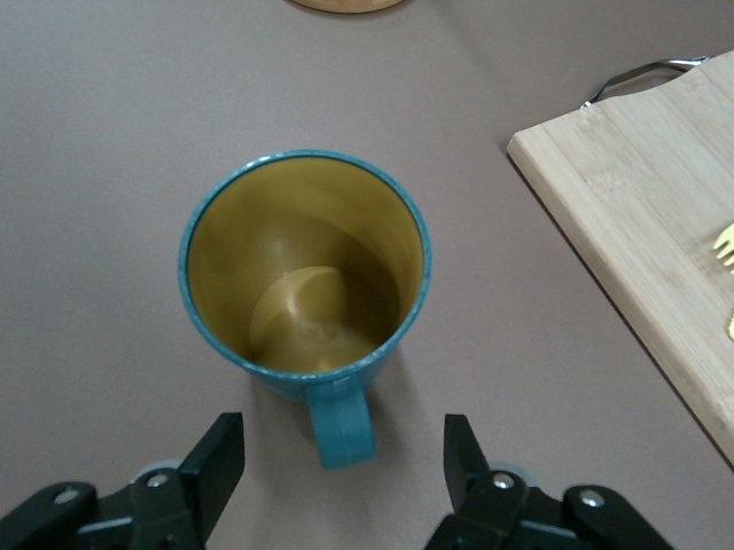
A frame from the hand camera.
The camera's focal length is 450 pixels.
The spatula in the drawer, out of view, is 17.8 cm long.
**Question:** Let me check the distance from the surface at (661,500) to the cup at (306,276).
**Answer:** Straight line: 0.204 meters.

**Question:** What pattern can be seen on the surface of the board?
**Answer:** It has a light wood grain running in streaks.

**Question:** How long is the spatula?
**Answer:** The spatula is 17.8 cm long.

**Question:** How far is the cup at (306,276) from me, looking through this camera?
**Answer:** Approximately 0.234 meters.

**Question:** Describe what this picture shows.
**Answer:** Two black gripper fingers point toward a blue mug with a yellowish-brown inside on a plain grey surface, with part of a wooden board and some gold-coloured utensil tips at the right.

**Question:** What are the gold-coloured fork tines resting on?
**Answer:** The wooden board

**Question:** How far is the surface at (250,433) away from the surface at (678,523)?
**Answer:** Close to 0.206 meters.

